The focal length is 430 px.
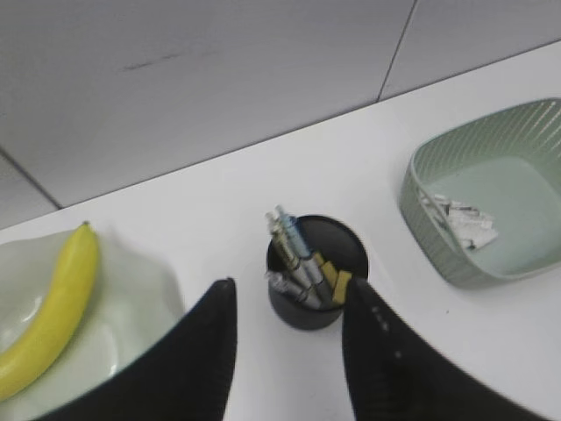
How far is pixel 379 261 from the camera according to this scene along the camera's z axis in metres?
0.445

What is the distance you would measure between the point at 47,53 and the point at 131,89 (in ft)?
0.231

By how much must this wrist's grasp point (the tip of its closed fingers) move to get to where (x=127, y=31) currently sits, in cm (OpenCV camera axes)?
(-11.3, -15.3, 19.3)

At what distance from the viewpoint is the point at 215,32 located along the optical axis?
1.132 ft

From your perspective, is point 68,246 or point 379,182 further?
point 379,182

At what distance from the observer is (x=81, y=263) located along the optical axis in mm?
375

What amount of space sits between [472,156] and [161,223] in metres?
0.348

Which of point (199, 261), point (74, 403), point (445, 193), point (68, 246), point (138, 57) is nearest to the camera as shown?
point (74, 403)

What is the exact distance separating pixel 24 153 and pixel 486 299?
45.1cm

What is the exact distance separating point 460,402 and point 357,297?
0.132 ft

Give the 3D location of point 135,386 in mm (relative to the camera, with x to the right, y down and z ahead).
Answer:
(-23, 31, 70)

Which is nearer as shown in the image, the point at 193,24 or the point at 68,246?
the point at 193,24

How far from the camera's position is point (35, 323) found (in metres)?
0.370

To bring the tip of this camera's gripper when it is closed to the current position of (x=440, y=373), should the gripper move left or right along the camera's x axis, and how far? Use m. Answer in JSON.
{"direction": "right", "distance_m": 0.025}

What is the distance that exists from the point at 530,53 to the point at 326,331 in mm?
466

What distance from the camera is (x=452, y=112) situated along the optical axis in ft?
1.757

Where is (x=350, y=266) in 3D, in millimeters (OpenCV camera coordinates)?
(59, 61, 367)

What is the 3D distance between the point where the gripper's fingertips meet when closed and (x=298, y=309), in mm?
219

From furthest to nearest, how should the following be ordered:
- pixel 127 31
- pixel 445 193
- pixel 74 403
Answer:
pixel 445 193, pixel 127 31, pixel 74 403

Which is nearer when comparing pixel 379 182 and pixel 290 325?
pixel 290 325

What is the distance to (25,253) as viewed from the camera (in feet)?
1.264

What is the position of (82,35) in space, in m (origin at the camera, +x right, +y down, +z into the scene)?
(-0.138, -0.110, 0.302)

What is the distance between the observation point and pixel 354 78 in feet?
1.569

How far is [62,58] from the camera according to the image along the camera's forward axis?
31.1 centimetres

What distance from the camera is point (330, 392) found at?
391 millimetres

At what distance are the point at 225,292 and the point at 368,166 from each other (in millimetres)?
410

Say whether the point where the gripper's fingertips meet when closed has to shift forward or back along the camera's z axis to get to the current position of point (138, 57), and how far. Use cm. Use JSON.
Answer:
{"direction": "forward", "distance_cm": 21.6}
